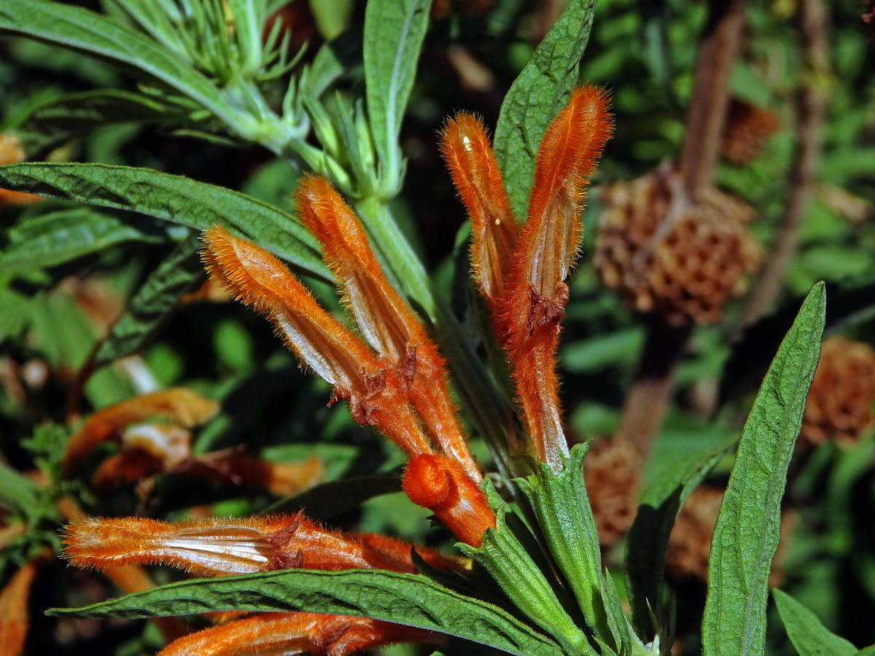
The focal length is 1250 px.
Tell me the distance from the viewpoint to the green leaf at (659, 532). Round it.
The camera is 14cm from the green leaf at (659, 532).

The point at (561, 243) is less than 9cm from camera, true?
No.

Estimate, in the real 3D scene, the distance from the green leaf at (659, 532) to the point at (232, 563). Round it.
It's about 5cm.

